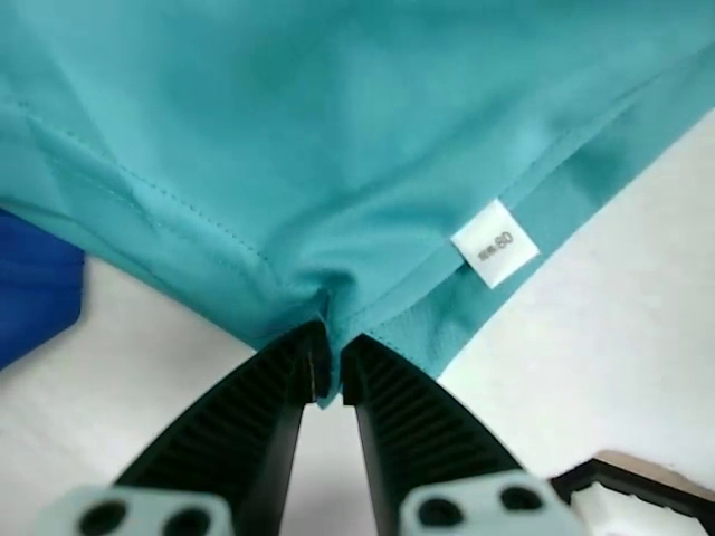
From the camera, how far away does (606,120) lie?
0.12 meters

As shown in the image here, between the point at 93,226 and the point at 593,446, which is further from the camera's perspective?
the point at 593,446

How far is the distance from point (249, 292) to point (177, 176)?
0.03 meters

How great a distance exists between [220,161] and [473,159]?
5.8 centimetres

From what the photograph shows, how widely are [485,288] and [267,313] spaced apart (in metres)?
0.06

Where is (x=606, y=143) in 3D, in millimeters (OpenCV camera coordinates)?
(58, -29, 118)

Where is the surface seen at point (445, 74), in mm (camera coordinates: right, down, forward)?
(19, -43, 111)

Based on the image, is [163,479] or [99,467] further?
[99,467]

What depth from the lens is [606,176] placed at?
0.12m

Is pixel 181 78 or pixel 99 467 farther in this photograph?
pixel 99 467

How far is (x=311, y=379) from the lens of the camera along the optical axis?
119 mm

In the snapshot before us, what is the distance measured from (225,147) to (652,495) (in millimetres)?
179

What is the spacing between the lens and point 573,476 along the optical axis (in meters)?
0.17

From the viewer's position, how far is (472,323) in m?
0.14

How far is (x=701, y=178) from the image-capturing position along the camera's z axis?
12.4cm

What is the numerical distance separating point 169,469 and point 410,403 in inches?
1.80

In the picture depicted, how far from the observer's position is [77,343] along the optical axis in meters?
0.14

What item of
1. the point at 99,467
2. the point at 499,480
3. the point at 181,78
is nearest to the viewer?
the point at 499,480

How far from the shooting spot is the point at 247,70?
110 mm

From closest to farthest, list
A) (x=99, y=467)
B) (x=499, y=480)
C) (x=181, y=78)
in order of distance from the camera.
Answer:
(x=499, y=480) < (x=181, y=78) < (x=99, y=467)

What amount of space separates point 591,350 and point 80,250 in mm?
141

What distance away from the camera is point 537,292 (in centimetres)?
13.7

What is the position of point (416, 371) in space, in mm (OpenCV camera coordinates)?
(13, 23, 111)
